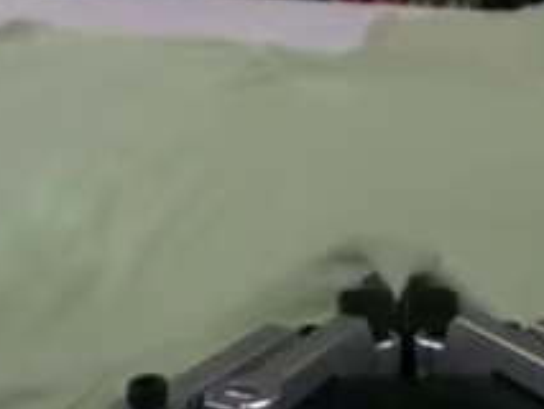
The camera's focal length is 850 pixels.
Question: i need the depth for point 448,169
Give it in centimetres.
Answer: 51.6

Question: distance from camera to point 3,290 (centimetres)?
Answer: 47.0

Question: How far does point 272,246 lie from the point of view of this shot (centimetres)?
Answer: 47.5

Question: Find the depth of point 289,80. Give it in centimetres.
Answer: 62.8

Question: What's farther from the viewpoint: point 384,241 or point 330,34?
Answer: point 330,34

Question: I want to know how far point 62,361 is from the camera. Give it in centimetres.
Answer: 41.6

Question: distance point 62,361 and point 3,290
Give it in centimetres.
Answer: 7.5

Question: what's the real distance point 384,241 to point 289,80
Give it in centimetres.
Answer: 20.7

